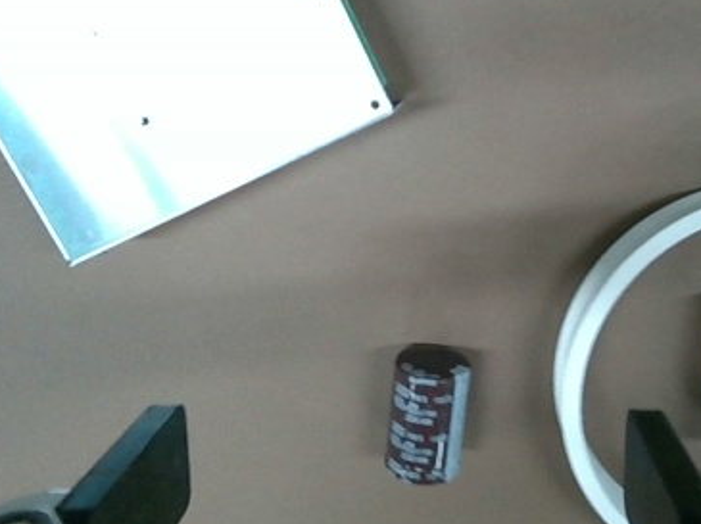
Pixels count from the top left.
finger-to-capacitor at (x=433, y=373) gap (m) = 0.12
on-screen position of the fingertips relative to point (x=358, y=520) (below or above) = above
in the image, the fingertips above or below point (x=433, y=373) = below
